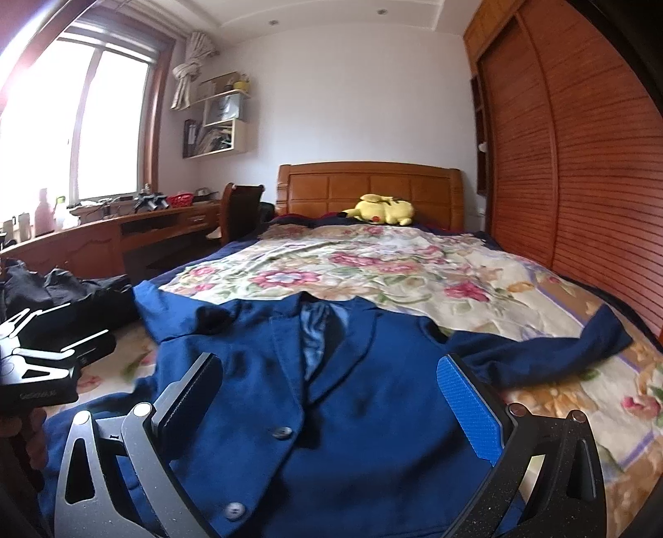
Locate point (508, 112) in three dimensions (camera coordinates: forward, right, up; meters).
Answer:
(0.938, 1.036, 0.978)

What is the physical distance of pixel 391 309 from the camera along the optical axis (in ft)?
1.752

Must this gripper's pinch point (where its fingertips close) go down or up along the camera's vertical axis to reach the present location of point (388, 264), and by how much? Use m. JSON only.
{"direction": "up", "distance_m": 0.105}

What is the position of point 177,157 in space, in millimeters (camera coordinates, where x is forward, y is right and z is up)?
(1705, -1278, 1067)

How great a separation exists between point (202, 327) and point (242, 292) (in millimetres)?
251

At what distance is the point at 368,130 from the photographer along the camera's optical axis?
1721 mm

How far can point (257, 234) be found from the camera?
148.9cm

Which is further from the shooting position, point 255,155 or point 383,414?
point 255,155

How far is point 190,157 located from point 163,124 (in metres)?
0.421

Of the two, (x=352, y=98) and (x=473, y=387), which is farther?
(x=352, y=98)

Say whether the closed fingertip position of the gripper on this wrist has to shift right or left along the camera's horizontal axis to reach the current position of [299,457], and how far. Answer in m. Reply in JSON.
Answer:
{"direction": "left", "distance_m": 0.026}

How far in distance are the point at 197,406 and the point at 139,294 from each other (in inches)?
26.56

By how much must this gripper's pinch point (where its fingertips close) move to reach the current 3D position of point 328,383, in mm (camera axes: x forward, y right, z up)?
(174, -1, -90)

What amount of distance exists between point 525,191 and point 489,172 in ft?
1.319

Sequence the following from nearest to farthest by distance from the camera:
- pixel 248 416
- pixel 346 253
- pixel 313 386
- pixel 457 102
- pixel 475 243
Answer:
pixel 248 416 → pixel 313 386 → pixel 346 253 → pixel 475 243 → pixel 457 102

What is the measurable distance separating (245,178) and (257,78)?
1.000 meters

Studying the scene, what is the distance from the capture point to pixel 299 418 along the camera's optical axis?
23.1 cm

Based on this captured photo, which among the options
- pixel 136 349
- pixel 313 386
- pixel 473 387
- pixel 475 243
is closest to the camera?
pixel 473 387

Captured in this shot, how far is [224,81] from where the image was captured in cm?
161.1

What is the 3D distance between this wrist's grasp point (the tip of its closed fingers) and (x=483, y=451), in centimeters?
8.9

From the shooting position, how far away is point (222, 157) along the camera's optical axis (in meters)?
1.962

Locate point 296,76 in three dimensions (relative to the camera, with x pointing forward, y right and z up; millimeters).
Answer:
(1643, -274, 1763)

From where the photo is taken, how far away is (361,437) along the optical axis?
215mm

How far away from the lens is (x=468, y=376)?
86 mm

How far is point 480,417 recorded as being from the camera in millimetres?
69

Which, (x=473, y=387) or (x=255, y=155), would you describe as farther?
(x=255, y=155)

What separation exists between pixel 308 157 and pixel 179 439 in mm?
2083
